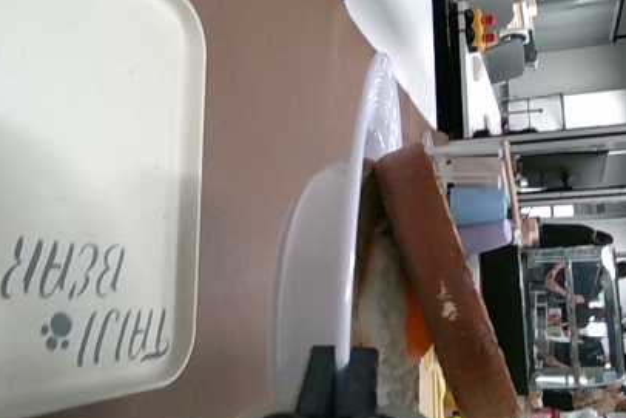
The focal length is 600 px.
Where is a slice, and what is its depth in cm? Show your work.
Location: (469, 353)
Edge pixels: (419, 298), (470, 280)
Span in pixels = √((470 − 419)² + (298 − 280)²) = 54 px
Real span ≈ 1.6 cm
Distance from the camera = focal length × real span ÷ span in pixels = 600 × 1.6 ÷ 54 = 17.8 cm
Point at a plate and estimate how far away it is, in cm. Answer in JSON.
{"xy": [315, 269], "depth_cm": 15.6}
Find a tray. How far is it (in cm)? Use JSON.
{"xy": [43, 60], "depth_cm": 31.2}
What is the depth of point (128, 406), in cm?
35.3
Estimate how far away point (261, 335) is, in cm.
51.8
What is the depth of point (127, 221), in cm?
36.3
